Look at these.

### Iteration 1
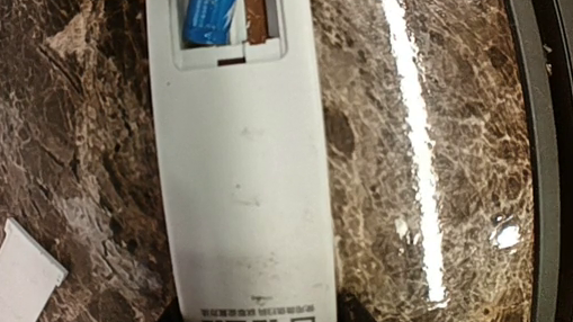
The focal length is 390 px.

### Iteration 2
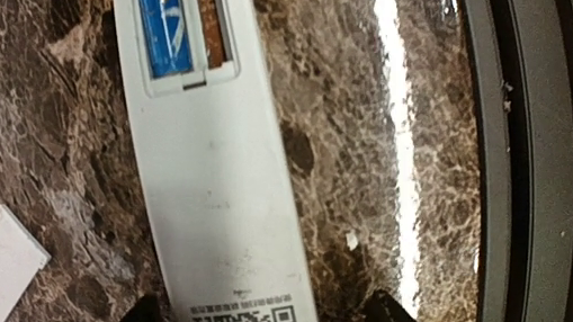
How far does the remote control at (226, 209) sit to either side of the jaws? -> 0.9 cm to the left.
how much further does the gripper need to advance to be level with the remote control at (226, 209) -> Approx. 0.6 cm.
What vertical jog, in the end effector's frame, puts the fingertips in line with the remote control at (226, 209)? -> 3.1 cm up.

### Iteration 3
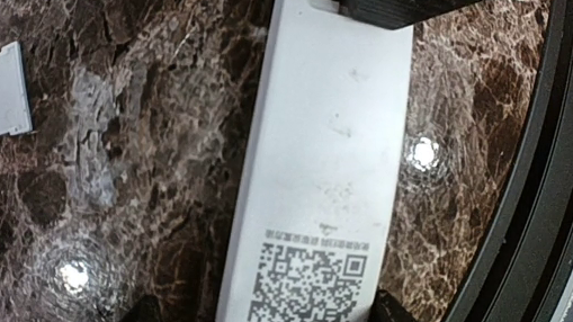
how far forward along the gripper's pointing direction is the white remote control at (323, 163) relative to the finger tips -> Approx. 1.0 cm.
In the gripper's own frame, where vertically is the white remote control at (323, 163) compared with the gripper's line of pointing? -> 4.1 cm up.

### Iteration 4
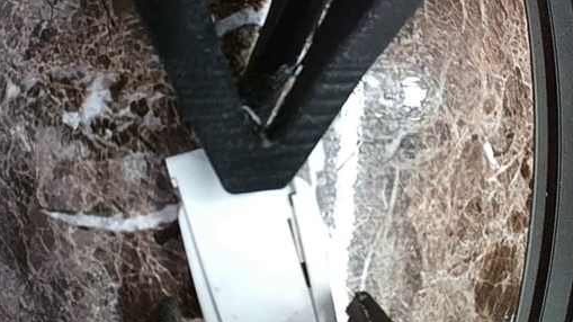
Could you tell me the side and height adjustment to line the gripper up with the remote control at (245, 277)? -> 0.5 cm to the left, 1.1 cm up.
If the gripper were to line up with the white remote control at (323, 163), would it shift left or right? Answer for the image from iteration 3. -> Right.
